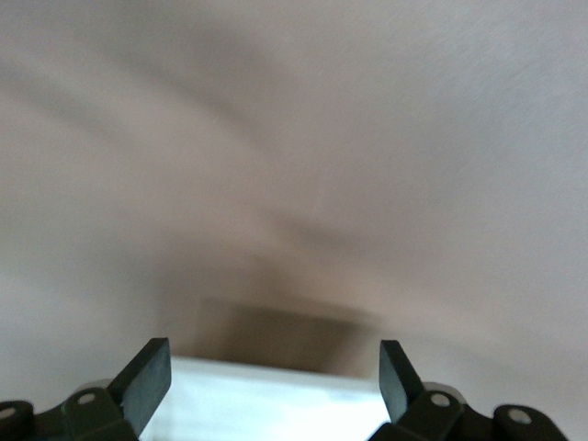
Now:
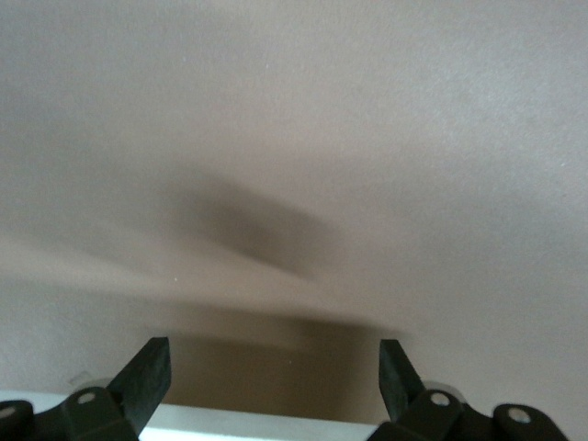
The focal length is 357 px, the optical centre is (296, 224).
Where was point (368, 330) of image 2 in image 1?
[362, 315]
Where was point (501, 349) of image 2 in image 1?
[437, 329]
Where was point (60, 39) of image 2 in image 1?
[203, 160]
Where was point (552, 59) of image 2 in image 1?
[503, 206]
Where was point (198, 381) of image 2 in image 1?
[249, 331]
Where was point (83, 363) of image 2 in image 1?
[175, 317]
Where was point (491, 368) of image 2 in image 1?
[428, 337]
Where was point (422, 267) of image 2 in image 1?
[402, 290]
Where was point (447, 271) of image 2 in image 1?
[416, 293]
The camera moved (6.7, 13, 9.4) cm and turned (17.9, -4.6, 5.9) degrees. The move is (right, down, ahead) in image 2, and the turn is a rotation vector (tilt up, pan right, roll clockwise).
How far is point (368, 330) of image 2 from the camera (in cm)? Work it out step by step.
Match in image 1: (362, 315)
Lens distortion: small
With the camera's turn undone = (362, 315) rotated by (-17.9, 4.6, -5.9) degrees = (421, 442)
Shift in y = 442 − 330 = 112 px
Pixels from centre = 442 − 224 = 218 px
Depth = (focal length × move down − pixels from centre × move ahead) ÷ shift = (357 × 13 − 218 × 9.4) ÷ 112 = (4641 − 2049.2) ÷ 112 = 2591.8 ÷ 112 = 23.1 cm
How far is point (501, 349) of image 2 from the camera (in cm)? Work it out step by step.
Match in image 1: (437, 329)
Lens distortion: small
With the camera's turn undone = (437, 329) rotated by (-17.9, 4.6, -5.9) degrees = (516, 454)
Shift in y = 454 − 349 = 105 px
Pixels from centre = 454 − 224 = 230 px
Depth = (focal length × move down − pixels from centre × move ahead) ÷ shift = (357 × 13 − 230 × 9.4) ÷ 105 = (4641 − 2162) ÷ 105 = 2479 ÷ 105 = 23.6 cm
